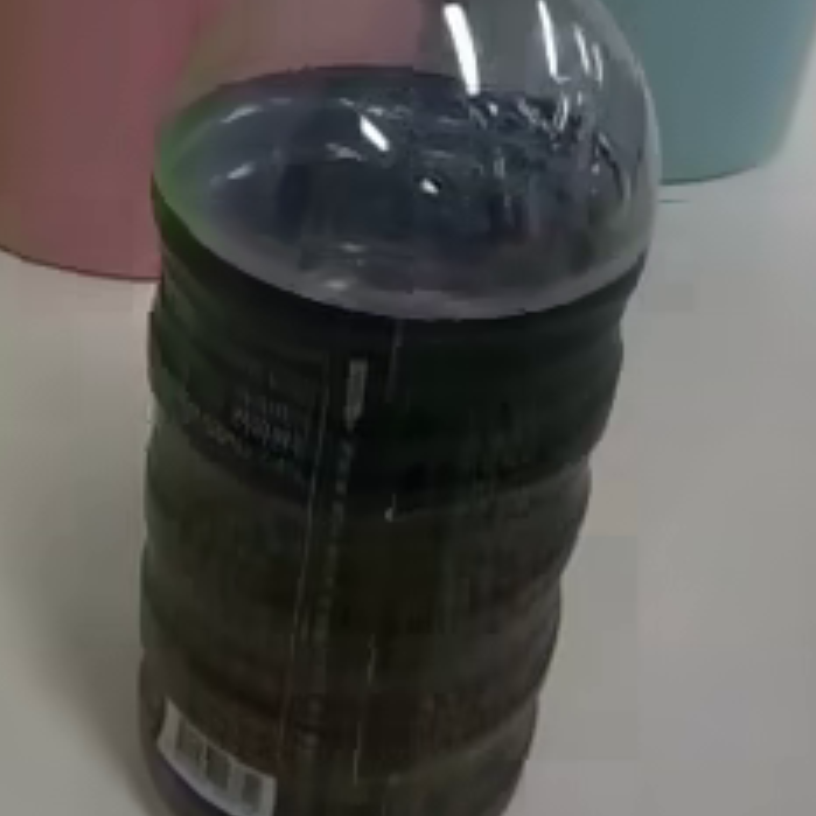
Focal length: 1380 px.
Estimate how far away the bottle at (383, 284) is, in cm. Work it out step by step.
Physical size: about 6.3 cm
Edges: (158, 232), (621, 340)
Size in pixels = sqrt((621 - 158)^2 + (340 - 232)^2) = 475 px
Depth = focal length * physical size / size in pixels = 1380 * 6.3 / 475 = 18.3 cm
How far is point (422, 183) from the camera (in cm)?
16.3
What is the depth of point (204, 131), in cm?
17.4
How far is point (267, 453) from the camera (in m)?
0.18
